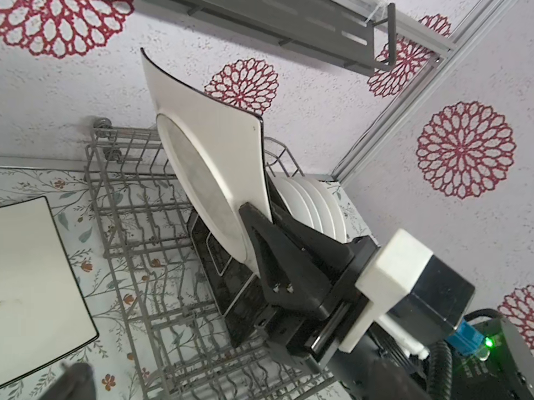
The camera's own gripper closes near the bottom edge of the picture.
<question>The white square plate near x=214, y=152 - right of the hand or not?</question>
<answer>no</answer>
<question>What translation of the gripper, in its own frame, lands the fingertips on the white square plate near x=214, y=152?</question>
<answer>1.5 centimetres left; 3.1 centimetres down; 20.5 centimetres forward</answer>
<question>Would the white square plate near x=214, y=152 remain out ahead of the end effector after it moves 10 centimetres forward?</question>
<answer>yes</answer>
